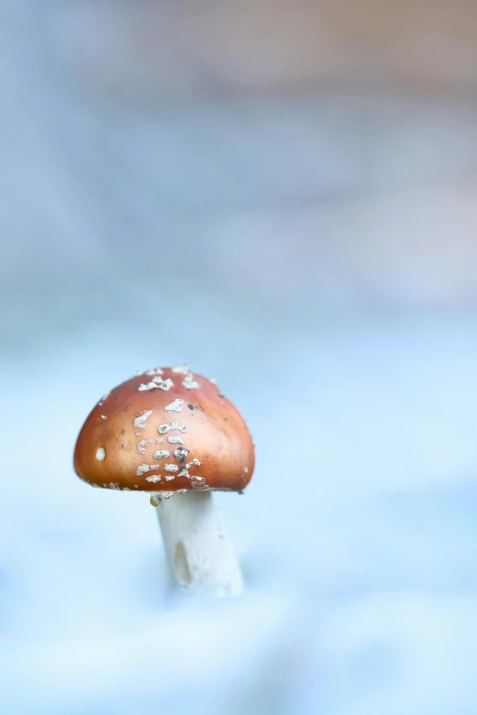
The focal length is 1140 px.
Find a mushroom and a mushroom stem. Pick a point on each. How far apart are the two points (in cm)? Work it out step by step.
Mushroom: pixel (174, 466), depth ≈ 35.0 cm
Mushroom stem: pixel (198, 545), depth ≈ 38.2 cm
Offset across the image ≈ 3.0 cm
Depth offset = 38.2 − 35.0 = 3.2 cm
Total distance = √(offset across the image² + depth offset²) = √(3.0² + 3.2²) = 4.4 cm
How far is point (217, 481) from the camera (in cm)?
35.9
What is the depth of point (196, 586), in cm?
38.1
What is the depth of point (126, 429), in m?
0.36
